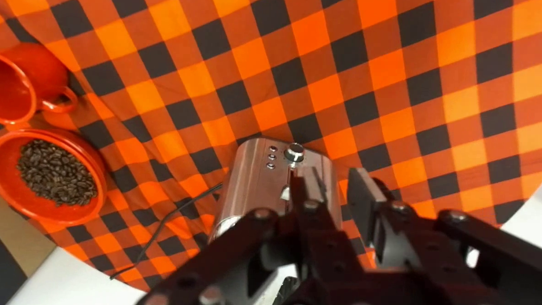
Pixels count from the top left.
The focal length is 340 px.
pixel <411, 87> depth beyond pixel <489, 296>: 36 cm
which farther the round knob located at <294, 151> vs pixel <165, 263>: Pixel <165, 263>
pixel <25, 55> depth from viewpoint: 43 cm
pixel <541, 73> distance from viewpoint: 41 cm
